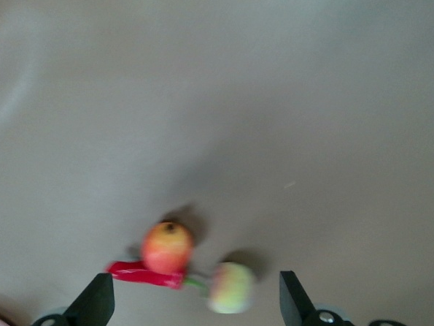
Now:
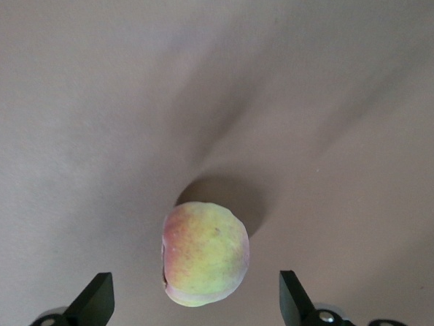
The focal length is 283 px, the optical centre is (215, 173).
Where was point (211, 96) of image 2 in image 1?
[252, 212]
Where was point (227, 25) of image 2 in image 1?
[264, 186]
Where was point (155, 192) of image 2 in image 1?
[219, 249]
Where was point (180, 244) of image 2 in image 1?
[228, 279]
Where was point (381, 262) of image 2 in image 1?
[343, 309]
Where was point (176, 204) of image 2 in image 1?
[228, 256]
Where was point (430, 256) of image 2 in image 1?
[374, 313]
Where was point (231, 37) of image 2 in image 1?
[265, 190]
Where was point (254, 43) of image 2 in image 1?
[275, 194]
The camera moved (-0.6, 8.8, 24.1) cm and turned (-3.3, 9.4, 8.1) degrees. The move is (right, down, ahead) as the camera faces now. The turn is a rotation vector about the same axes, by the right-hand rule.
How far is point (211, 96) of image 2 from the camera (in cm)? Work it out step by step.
Match in image 1: (252, 212)
Lens distortion: small
Without the rotation = (252, 212) rotated by (3.3, -9.4, -8.1) degrees = (209, 193)
Disparity in y = 193 - 96 = 97 px
Pixels from centre = 193 - 173 = 20 px
Depth = (focal length * move down - pixels from centre * move ahead) / disparity = (283 * 8.8 - 20 * 24.1) / 97 = (2490.4 - 482) / 97 = 2008.4 / 97 = 20.7 cm
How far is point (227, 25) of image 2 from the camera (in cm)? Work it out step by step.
Match in image 1: (264, 186)
Lens distortion: small
Without the rotation = (264, 186) rotated by (3.3, -9.4, -8.1) degrees = (217, 166)
Disparity in y = 166 - 25 = 141 px
Pixels from centre = 166 - 173 = -7 px
Depth = (focal length * move down - pixels from centre * move ahead) / disparity = (283 * 8.8 - (-7) * 24.1) / 141 = (2490.4 - (-168.7)) / 141 = 2659.1 / 141 = 18.9 cm
